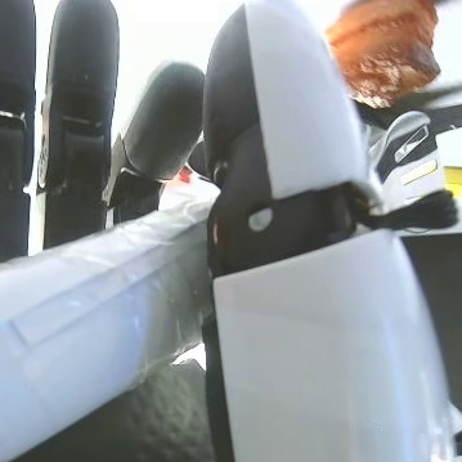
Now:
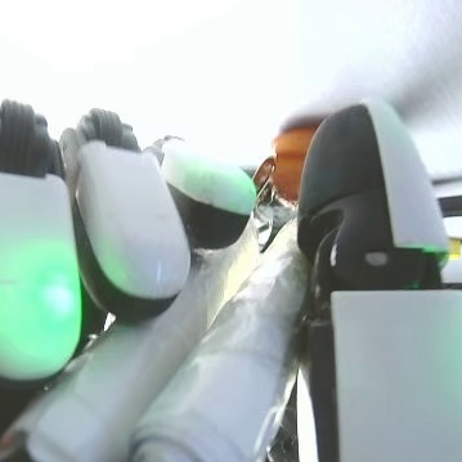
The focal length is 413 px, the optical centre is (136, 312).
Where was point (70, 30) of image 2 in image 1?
out of view
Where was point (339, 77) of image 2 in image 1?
out of view
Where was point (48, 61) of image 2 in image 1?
out of view
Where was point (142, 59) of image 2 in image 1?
out of view
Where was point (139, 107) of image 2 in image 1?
[134, 3]
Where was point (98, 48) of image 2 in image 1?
out of view
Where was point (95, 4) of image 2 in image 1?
out of view
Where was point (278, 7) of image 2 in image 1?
out of view
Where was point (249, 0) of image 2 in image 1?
out of view
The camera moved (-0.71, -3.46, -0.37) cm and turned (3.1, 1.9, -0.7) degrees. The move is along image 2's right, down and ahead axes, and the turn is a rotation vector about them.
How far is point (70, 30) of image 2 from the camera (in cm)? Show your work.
In image 1: out of view, so can't triangulate
Depth by eye ≈ 14.7 cm
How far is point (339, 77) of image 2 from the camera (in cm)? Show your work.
In image 1: out of view, so can't triangulate
Depth by eye ≈ 15.9 cm
